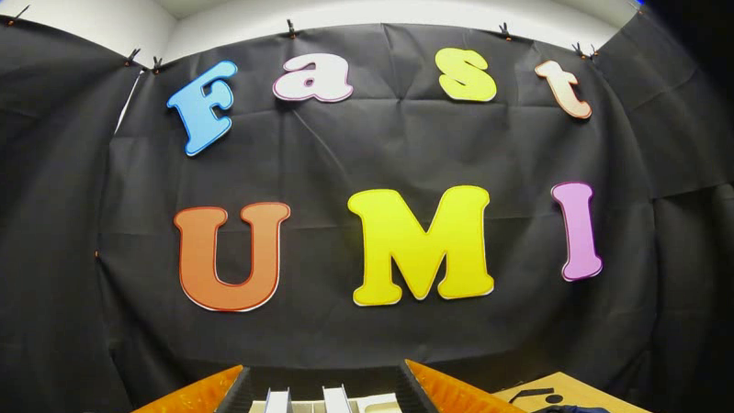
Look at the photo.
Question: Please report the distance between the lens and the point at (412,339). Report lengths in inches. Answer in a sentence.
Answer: Looking through the camera, the point at (412,339) is about 11.8 in away.

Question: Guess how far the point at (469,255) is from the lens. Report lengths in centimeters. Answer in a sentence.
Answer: The camera is separated from the point at (469,255) by 32.0 cm.

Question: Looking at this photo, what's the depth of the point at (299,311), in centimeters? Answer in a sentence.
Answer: The camera sees the point at (299,311) at a depth of 30.2 cm.

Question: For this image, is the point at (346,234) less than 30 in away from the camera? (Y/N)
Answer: Y

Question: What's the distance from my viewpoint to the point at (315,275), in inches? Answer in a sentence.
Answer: In this image, the depth of the point at (315,275) is roughly 12.3 in.

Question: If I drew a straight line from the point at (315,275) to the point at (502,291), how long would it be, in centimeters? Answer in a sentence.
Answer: The distance of the point at (315,275) from the point at (502,291) is about 22.8 cm.

